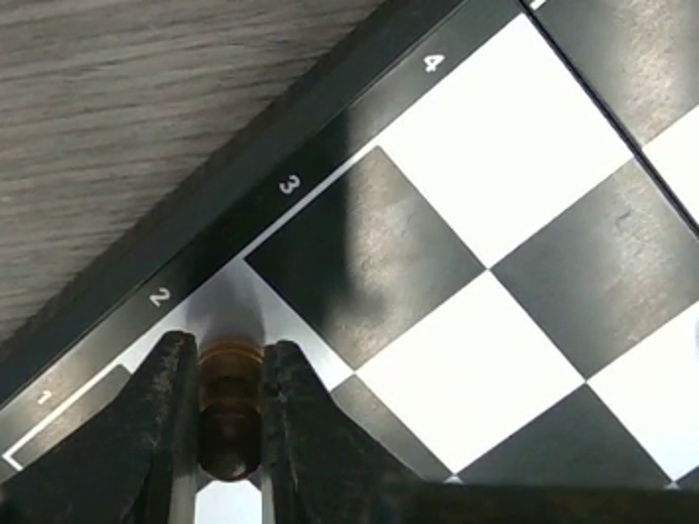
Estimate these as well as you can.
Operator: How far from the camera would you say the spot at pixel 467,266 is?
Robot: 0.158 m
Operator: What's the distance from my viewpoint to the spot at pixel 8,471?
Robot: 0.164 m
Operator: The spot at pixel 432,205 is how far from the camera?
Robot: 0.153 m
Operator: Give me the range from the camera to the spot at pixel 579,245.
Robot: 0.159 m
Operator: Give me the direct distance from the spot at pixel 467,266 to the spot at pixel 410,459.
Robot: 0.042 m
